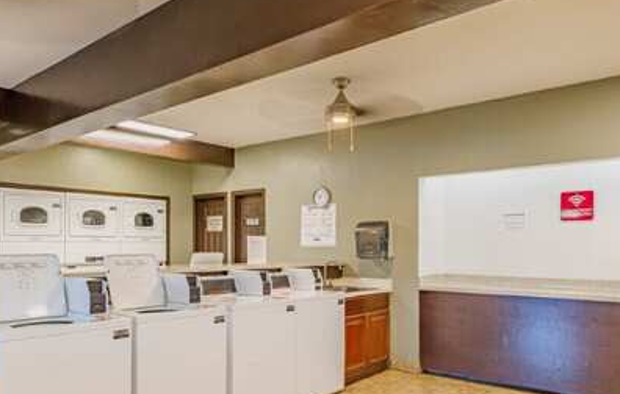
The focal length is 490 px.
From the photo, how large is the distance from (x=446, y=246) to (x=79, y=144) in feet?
15.0

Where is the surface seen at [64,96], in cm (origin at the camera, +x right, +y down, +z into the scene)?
(-171, -69, 347)

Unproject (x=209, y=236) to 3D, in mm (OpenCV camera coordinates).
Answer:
(-1505, 609, 7256)

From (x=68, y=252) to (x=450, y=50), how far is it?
5032 millimetres

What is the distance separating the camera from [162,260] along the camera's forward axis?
7048 millimetres

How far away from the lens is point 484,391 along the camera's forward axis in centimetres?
416

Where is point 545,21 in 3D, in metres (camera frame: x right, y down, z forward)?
(1.35, -1.00, 2.83)

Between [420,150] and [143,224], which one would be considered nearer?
[420,150]

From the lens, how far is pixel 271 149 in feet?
20.4

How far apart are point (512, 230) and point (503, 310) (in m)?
0.91

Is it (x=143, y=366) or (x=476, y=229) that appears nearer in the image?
(x=143, y=366)

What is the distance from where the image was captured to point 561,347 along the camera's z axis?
396cm

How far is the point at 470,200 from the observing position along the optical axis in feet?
16.8

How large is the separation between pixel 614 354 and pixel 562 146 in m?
1.72

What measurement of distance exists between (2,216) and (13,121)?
2.00 meters

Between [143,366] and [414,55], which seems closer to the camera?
[143,366]

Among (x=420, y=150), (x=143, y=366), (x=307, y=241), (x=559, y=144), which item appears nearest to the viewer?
(x=143, y=366)

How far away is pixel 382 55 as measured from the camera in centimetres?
337

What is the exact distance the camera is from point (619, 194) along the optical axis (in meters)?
4.21

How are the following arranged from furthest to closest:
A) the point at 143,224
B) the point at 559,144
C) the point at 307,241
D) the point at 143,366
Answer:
the point at 143,224 → the point at 307,241 → the point at 559,144 → the point at 143,366

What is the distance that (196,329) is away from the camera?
309 centimetres

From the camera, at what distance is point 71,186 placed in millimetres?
6107

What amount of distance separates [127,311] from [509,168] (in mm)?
3349
